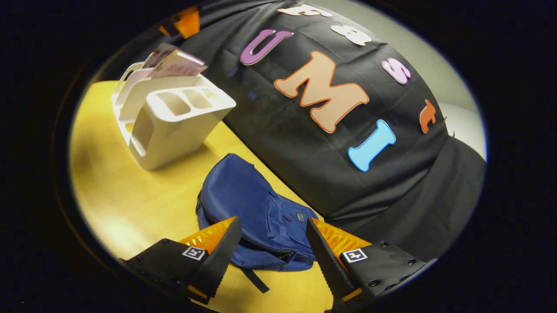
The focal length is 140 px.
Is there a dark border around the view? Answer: Yes, a black rounded border
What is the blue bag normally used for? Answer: Carrying belongings
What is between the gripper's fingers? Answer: Part of a dark blue bag is between the fingers.
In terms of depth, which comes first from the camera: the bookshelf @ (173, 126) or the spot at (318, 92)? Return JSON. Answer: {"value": "bookshelf @ (173, 126)"}
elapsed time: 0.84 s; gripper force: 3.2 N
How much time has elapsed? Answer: The elapsed time is 0.84 s.
